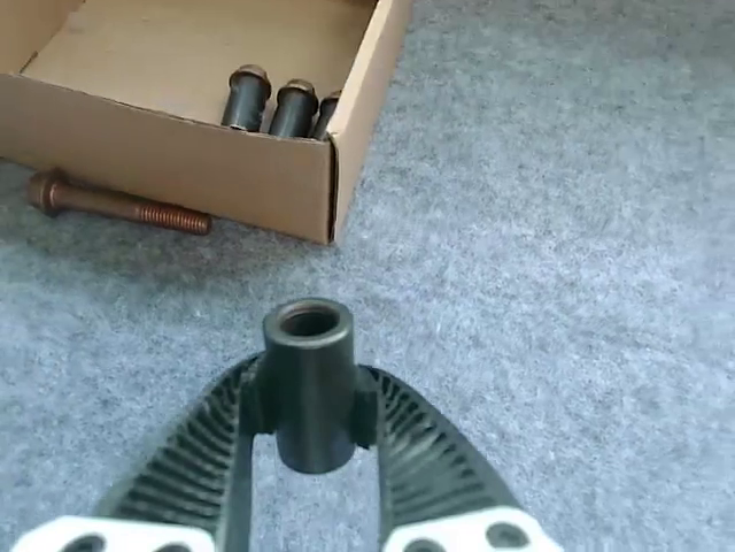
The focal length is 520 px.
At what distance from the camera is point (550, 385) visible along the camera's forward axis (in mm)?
207

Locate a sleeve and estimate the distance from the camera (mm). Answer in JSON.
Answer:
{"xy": [307, 358], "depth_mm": 103}

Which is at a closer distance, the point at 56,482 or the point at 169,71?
the point at 56,482

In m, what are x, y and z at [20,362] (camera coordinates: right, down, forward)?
(-0.138, 0.034, 0.200)

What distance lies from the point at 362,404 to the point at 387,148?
17.4 centimetres

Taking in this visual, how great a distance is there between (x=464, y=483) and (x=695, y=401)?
0.541ft

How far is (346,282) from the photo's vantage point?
0.226 m

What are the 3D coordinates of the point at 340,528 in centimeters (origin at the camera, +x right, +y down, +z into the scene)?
(-1.2, 8.6, 17.7)

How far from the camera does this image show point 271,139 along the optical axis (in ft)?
0.563

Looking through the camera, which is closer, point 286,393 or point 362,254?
point 286,393

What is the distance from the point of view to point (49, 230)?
0.230 metres

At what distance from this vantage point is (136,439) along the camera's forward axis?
0.189 m

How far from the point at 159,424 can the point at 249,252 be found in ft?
0.261

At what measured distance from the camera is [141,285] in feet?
0.721

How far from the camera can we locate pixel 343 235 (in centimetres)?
23.7

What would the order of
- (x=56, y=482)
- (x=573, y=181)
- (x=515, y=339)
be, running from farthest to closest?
(x=573, y=181)
(x=515, y=339)
(x=56, y=482)

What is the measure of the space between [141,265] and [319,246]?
3.02 inches

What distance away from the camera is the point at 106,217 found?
234mm
